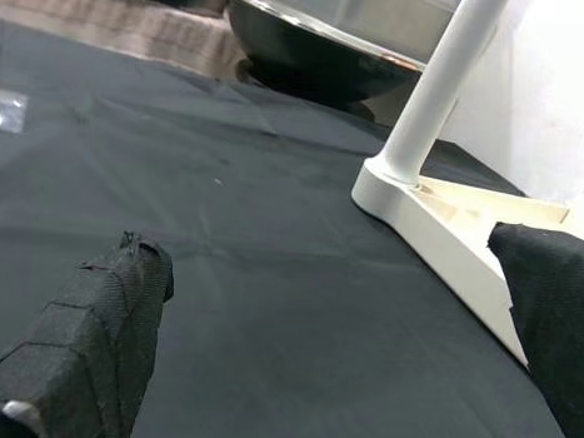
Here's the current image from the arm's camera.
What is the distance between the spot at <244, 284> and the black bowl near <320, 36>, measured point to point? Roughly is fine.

0.56 meters.

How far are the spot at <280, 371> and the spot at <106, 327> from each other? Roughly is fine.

0.18 meters.

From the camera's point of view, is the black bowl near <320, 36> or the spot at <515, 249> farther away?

The black bowl near <320, 36>.

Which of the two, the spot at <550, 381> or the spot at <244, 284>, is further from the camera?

The spot at <244, 284>.

